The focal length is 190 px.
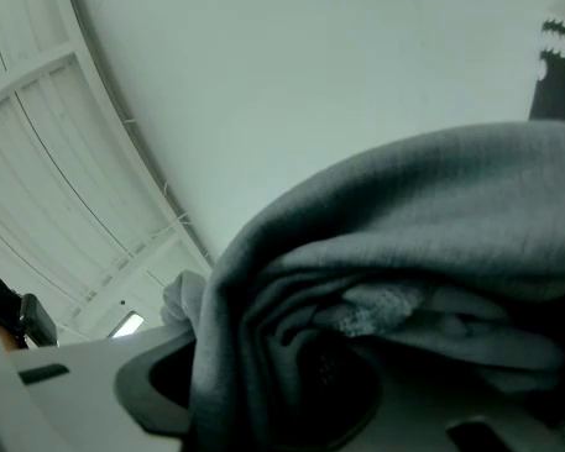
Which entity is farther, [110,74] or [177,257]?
[177,257]

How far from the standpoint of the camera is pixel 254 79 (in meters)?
0.54

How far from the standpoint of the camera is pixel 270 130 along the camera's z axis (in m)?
0.66

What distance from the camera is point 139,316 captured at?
1.20 metres

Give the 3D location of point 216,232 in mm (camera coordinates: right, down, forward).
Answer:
(-563, 60, 1540)

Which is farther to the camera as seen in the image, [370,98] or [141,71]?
[141,71]

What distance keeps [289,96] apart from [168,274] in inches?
77.55

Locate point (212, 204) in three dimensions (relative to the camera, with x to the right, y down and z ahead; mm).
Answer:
(-490, -154, 1236)

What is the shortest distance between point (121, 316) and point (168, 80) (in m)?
2.03

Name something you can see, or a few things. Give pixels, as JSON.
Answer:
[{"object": "cloth", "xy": [433, 208]}]

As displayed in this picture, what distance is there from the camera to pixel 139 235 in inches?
53.88

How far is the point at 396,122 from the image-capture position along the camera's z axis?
1.522 ft

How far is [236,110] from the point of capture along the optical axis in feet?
2.14

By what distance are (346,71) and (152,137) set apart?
4.013ft

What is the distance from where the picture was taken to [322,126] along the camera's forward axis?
574 mm

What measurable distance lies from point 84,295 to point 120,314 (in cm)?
42.3

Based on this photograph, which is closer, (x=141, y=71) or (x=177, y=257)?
(x=141, y=71)

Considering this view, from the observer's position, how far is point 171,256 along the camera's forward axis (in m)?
1.72
